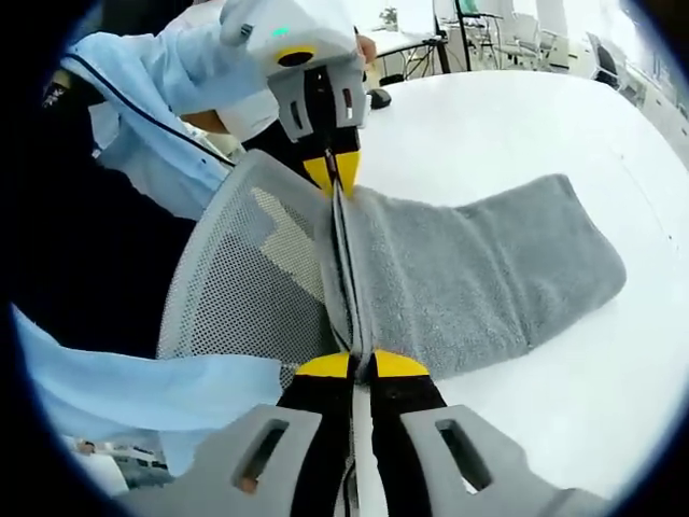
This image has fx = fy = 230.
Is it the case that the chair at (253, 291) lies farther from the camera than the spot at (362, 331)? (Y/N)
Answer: Y
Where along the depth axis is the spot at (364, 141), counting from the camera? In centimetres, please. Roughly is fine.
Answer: It's roughly 43cm from the lens.
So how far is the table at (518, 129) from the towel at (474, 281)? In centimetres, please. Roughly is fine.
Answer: I'd say 33cm.
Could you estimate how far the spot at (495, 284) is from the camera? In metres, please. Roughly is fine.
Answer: It's 0.19m away.
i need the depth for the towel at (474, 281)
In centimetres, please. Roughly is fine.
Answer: Depth: 20cm.
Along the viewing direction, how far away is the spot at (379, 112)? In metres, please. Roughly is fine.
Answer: That's 0.48m.
